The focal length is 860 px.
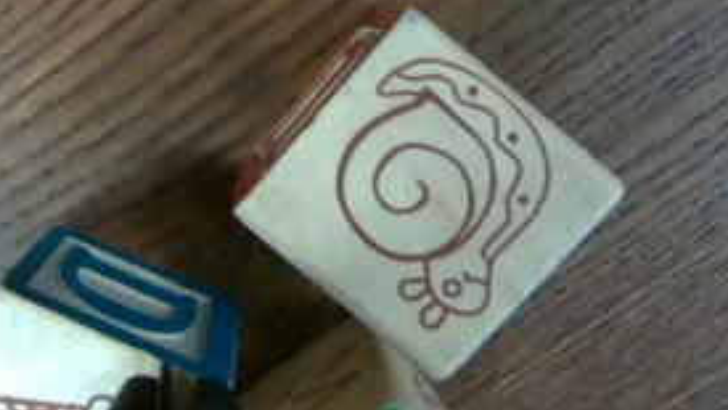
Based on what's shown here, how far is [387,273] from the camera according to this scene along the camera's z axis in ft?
0.32

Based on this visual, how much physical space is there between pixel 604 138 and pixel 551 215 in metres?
0.04

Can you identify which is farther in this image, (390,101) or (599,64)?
(599,64)

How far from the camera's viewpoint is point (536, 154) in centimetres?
9.6

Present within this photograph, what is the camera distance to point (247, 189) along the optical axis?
98 mm

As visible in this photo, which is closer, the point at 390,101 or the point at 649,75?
the point at 390,101

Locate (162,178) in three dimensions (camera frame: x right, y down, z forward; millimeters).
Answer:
(-29, -4, 123)

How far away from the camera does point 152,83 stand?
0.12 meters

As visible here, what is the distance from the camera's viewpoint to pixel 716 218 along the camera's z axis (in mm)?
132

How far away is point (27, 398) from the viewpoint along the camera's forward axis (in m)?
0.10

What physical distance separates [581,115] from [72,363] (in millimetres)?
76

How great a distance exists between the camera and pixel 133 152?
0.398ft

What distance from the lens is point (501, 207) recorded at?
0.10m

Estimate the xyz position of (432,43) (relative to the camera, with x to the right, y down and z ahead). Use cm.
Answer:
(0.7, -1.7, 9.2)

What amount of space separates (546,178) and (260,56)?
44 mm

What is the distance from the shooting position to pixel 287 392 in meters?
0.12

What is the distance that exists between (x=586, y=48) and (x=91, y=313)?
75 mm

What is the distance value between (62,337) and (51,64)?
1.68 inches

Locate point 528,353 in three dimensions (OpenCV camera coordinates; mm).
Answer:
(22, 21, 134)
